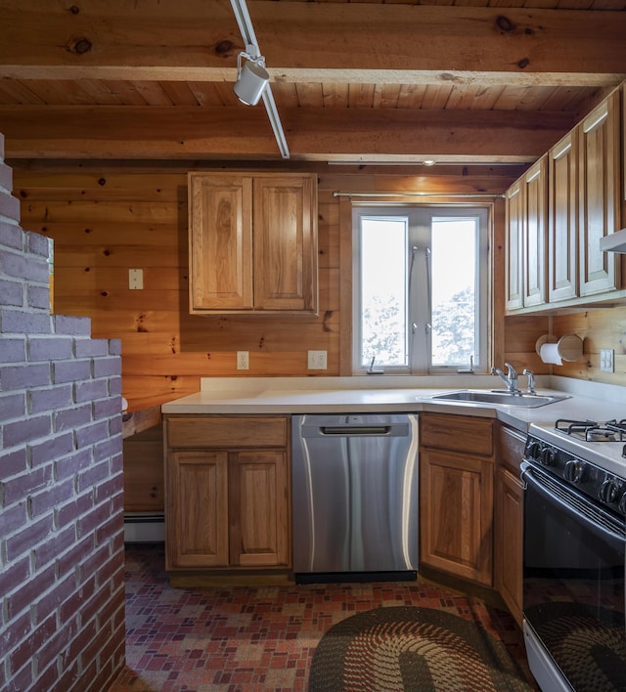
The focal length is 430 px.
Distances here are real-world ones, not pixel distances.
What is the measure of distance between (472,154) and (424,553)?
2.14 meters

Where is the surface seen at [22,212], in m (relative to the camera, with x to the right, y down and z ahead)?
(-1.80, -0.83, 2.64)

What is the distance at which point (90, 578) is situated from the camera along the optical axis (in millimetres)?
1366

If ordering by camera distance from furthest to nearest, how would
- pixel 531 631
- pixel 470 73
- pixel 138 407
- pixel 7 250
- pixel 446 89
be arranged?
pixel 138 407
pixel 446 89
pixel 470 73
pixel 531 631
pixel 7 250

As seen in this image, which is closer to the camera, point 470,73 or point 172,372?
point 470,73

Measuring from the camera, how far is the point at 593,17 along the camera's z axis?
68.9 inches

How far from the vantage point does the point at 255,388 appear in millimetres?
2619

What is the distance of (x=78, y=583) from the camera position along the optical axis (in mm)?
1300

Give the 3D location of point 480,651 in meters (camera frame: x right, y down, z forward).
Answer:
(0.65, 1.18, 1.64)

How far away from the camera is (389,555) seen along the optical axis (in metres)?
2.08

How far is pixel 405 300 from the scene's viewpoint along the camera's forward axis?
8.98 feet

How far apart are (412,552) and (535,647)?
0.70 m

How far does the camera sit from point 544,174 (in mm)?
2057

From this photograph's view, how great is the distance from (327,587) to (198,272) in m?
1.78

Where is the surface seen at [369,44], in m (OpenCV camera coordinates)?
(0.23, -1.23, 1.73)

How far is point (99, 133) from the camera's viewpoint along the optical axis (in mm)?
2354

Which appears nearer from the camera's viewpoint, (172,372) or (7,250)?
(7,250)

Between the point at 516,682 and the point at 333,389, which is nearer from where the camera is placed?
the point at 516,682

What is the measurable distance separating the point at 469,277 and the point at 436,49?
1371mm

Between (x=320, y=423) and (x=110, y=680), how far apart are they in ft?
4.02

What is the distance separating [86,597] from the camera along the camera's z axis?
1.34 meters

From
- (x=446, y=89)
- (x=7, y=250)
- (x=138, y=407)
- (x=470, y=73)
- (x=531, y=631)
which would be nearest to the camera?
(x=7, y=250)

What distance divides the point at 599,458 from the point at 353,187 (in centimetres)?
205
